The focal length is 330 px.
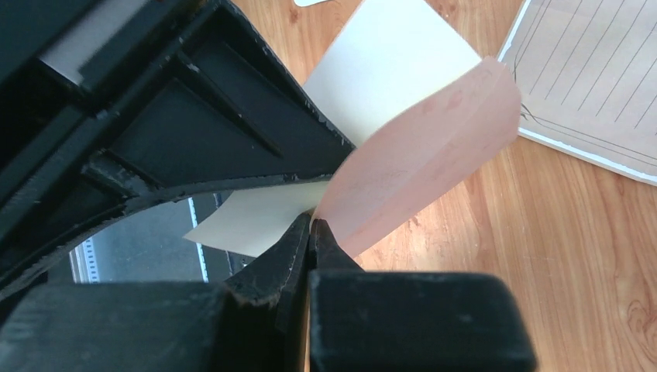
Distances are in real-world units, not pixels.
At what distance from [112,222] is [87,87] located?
0.036 metres

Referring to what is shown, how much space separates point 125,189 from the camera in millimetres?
90

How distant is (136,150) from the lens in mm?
101

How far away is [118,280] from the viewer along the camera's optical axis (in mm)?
639

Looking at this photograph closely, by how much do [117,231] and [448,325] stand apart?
0.724 m

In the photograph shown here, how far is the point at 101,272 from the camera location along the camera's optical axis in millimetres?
674

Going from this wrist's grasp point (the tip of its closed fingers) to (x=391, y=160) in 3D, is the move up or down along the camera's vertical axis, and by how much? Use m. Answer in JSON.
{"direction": "up", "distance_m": 0.028}

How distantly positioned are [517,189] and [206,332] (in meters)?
0.302

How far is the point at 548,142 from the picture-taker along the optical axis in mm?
262

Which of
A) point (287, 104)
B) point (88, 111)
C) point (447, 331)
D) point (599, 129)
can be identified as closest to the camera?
point (447, 331)

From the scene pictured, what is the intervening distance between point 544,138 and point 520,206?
0.192 feet

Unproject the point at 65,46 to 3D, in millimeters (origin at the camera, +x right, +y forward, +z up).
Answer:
(-58, 73, 31)

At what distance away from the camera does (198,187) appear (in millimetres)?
103

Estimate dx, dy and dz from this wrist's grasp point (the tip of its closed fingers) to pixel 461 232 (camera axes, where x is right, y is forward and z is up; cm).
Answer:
(13.1, 15.6, -2.6)

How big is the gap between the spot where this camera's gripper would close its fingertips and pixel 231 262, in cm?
35.5

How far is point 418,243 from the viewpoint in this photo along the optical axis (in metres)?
0.327

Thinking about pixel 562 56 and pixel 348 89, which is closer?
pixel 348 89

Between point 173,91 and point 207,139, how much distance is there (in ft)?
0.059

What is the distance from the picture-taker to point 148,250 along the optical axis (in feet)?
1.884

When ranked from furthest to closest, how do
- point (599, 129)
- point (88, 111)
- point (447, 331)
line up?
point (599, 129), point (88, 111), point (447, 331)

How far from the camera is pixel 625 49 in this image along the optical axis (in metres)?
0.235

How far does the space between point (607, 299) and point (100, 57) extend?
34.4 centimetres

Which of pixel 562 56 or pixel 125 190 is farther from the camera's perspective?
pixel 562 56

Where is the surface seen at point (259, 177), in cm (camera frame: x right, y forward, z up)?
(-2.3, 11.8, 0.2)

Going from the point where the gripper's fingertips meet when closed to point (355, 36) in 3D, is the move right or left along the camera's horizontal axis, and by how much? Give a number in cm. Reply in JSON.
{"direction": "right", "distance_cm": 1.8}

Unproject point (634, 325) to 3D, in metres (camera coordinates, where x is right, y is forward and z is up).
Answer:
(0.231, 0.247, -0.105)

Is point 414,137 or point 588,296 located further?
point 588,296
